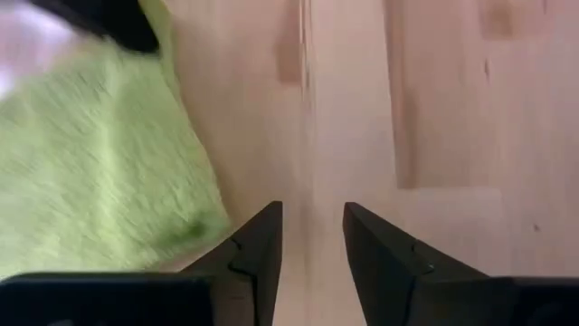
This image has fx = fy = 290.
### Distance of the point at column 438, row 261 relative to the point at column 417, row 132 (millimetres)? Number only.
84

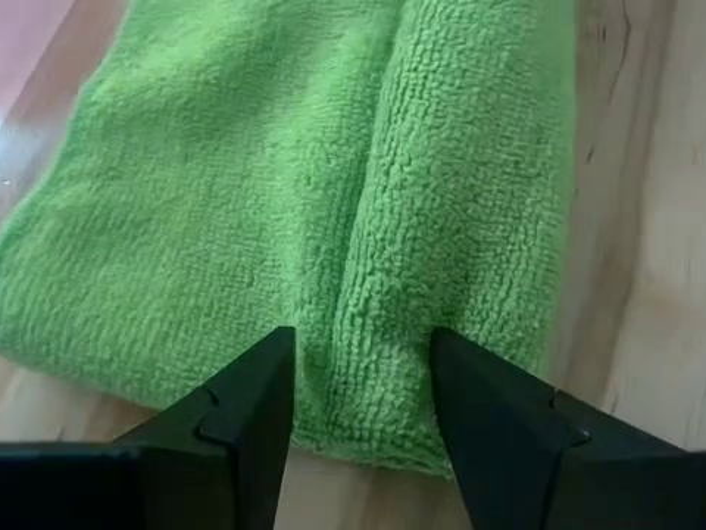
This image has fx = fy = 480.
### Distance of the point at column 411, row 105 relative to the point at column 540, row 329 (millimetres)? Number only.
58

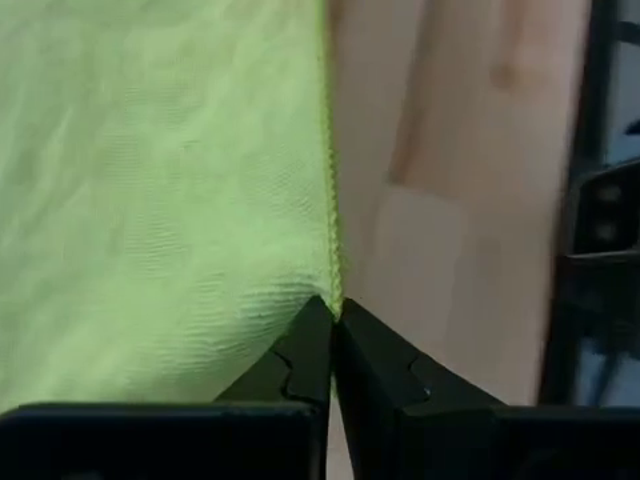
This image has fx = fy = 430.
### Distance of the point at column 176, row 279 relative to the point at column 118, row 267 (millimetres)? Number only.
27

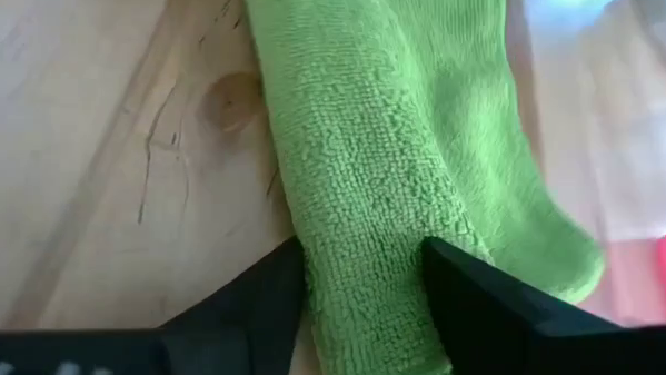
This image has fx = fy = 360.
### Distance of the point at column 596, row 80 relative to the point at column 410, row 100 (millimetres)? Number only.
170

